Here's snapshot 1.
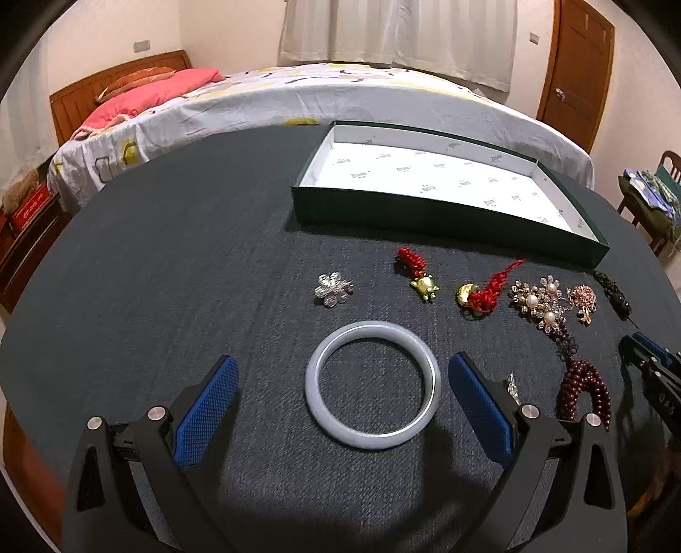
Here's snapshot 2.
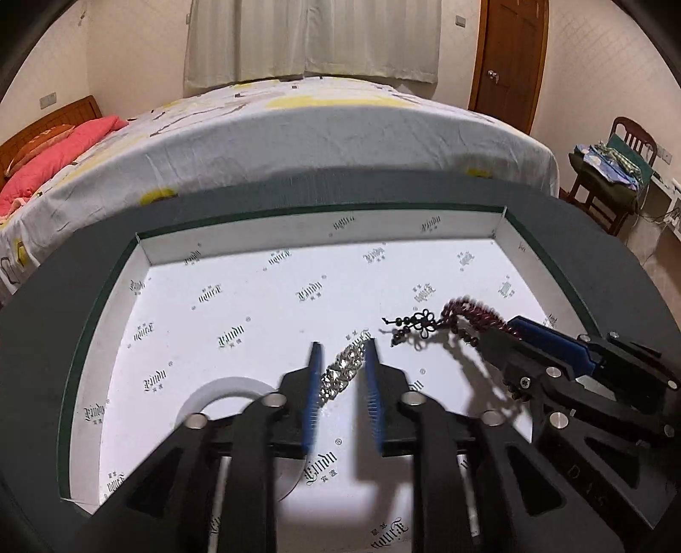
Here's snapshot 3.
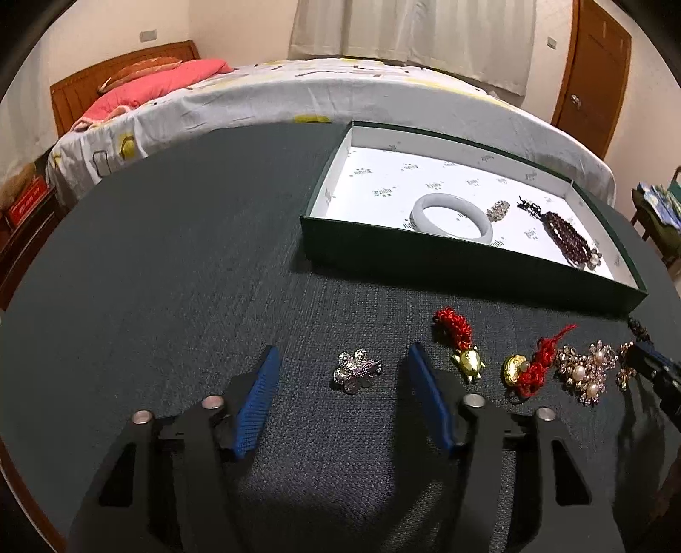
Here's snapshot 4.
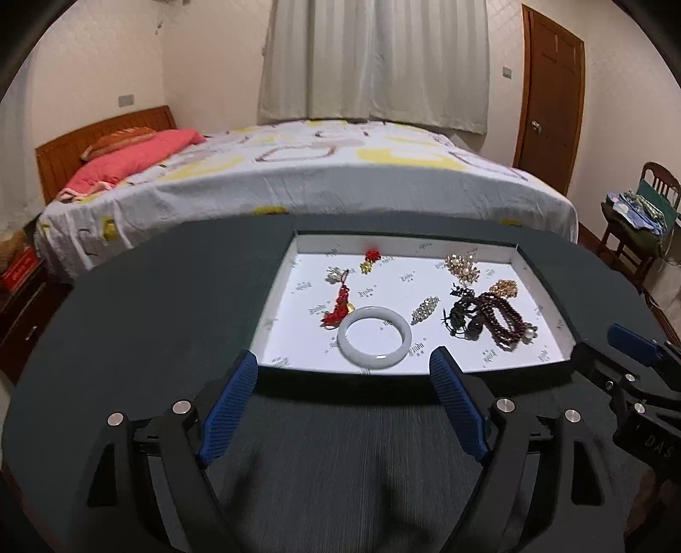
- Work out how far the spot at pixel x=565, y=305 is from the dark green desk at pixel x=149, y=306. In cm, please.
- 58 cm
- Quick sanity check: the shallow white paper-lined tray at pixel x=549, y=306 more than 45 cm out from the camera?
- no
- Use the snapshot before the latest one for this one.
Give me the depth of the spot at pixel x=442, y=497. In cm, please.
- 8 cm
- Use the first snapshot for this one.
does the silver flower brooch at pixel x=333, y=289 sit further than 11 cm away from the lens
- yes
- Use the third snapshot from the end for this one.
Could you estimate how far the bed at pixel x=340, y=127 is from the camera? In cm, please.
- 34 cm
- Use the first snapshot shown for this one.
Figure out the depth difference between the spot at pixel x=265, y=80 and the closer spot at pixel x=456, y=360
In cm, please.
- 54 cm
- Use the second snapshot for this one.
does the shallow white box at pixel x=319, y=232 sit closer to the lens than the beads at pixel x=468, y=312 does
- no
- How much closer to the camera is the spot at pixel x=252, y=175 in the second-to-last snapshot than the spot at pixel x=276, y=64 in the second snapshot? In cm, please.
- 86 cm
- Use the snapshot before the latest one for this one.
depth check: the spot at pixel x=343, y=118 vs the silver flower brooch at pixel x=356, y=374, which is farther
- the spot at pixel x=343, y=118
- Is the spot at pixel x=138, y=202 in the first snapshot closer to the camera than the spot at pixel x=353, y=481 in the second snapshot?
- no
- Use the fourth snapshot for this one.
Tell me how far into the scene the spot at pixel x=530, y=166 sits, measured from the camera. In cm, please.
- 166 cm
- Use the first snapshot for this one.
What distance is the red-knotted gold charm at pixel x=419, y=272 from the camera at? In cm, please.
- 17 cm
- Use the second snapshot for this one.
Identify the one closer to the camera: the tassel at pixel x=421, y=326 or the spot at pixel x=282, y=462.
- the spot at pixel x=282, y=462
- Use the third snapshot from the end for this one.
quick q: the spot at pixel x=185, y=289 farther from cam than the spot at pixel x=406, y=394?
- yes
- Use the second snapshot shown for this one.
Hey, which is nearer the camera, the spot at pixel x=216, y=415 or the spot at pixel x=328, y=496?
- the spot at pixel x=328, y=496
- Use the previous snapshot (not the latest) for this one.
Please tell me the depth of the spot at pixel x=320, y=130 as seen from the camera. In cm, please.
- 38 cm
